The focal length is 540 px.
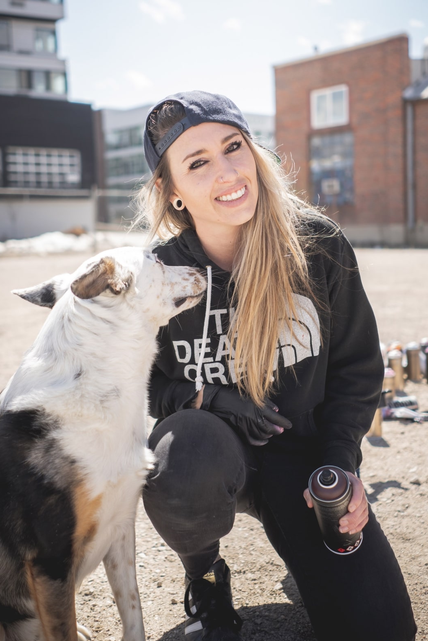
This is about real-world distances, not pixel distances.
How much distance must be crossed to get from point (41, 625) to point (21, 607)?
0.57 feet

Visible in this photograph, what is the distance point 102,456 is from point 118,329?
465 mm

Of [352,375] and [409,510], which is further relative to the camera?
[409,510]

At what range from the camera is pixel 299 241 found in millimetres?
2476

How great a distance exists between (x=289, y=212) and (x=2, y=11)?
39.8 meters

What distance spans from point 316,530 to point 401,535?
0.92 metres

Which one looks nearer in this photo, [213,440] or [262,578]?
[213,440]

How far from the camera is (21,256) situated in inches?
851

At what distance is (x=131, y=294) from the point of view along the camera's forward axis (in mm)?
2159

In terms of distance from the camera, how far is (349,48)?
2455cm

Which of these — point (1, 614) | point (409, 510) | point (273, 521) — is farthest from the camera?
point (409, 510)

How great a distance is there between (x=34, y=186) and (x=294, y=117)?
17.6m

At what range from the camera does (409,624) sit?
1985 millimetres

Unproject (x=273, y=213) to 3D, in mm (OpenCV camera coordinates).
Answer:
(272, -492, 2446)

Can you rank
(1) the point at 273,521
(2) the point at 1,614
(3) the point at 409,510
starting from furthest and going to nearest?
(3) the point at 409,510 → (1) the point at 273,521 → (2) the point at 1,614

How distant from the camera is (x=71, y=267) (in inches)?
624

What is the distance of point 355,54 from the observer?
24387mm

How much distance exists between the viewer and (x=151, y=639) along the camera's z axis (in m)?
2.36

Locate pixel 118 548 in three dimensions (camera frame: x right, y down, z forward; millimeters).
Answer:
(-354, 832, 2108)

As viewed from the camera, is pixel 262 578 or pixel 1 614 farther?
pixel 262 578

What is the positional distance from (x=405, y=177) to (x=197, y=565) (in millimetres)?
24395

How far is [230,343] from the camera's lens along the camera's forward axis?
2432 millimetres

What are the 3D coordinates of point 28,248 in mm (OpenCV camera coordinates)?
(-7900, -3108, 23019)
